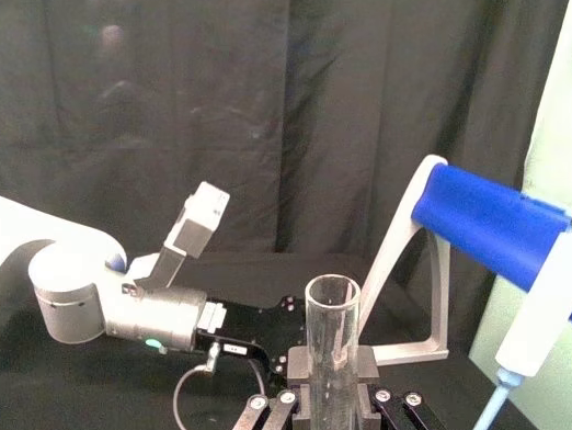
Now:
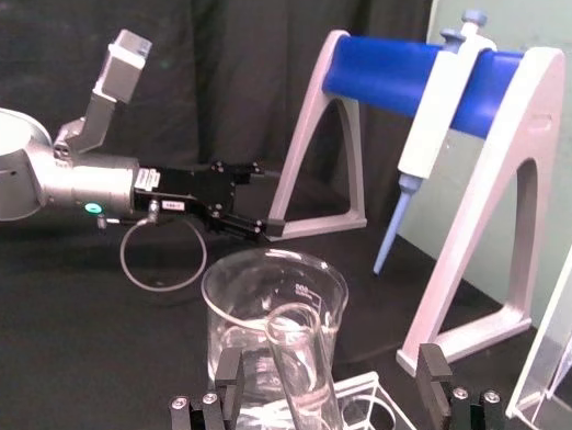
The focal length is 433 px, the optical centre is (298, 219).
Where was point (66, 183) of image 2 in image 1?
[129, 320]
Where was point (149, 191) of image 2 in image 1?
[212, 333]
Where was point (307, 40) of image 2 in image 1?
[399, 135]
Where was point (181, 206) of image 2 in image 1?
[243, 351]
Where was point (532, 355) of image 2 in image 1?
out of view
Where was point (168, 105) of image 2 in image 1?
[251, 194]
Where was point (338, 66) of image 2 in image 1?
[431, 197]
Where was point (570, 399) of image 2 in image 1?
out of view
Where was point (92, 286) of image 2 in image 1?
[145, 413]
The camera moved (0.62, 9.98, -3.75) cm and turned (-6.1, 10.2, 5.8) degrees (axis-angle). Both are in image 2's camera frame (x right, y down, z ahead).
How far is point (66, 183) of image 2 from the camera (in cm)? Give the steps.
Same point in image 1: (129, 320)
Lens distortion: small
Corrected for the turn = (129, 320) rotated by (6.1, -10.2, -5.8) degrees = (48, 301)
Parallax in y = 301 - 183 = 118 px
Pixels from centre = 301 - 219 = 82 px
Depth = (focal length × move down - pixels from centre × move ahead) / parallax = (433 × 9.98 - 82 × (-3.75)) / 118 = (4321.34 - (-307.5)) / 118 = 4628.84 / 118 = 39.2 cm
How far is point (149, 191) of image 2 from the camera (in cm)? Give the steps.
Same point in image 1: (212, 333)
Lens distortion: small
Corrected for the turn = (212, 333) rotated by (6.1, -10.2, -5.8) degrees = (141, 301)
Parallax in y = 301 - 191 = 110 px
Pixels from centre = 301 - 219 = 82 px
Depth = (focal length × move down - pixels from centre × move ahead) / parallax = (433 × 9.98 - 82 × (-3.75)) / 110 = (4321.34 - (-307.5)) / 110 = 4628.84 / 110 = 42.1 cm
